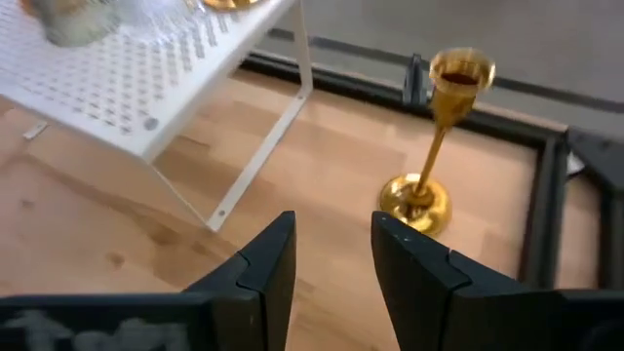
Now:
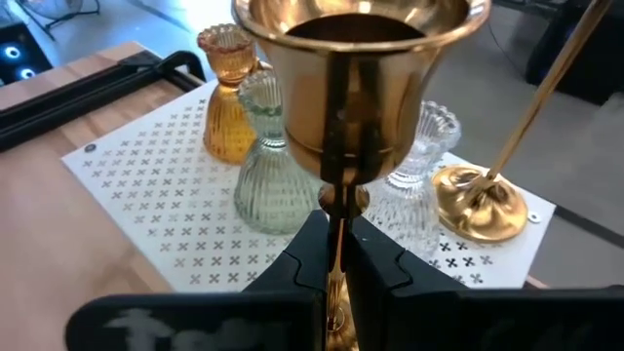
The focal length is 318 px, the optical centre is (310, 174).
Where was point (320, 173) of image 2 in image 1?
moved
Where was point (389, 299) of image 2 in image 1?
on the gripper
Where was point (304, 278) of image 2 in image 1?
on the gripper
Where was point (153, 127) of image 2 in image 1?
out of view
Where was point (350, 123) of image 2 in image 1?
moved
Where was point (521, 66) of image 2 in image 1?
out of view
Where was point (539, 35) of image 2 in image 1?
out of view
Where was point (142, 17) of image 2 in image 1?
out of view
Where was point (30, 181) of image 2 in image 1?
out of view
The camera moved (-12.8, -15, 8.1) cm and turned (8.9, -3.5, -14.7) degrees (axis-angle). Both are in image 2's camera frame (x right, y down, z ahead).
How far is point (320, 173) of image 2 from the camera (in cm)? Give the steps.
In image 1: it moved, so can't triangulate
Depth by eye ≈ 8.2 cm
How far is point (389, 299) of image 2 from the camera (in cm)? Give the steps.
In image 1: it moves with the camera, so can't triangulate
Depth by eye ≈ 6.1 cm
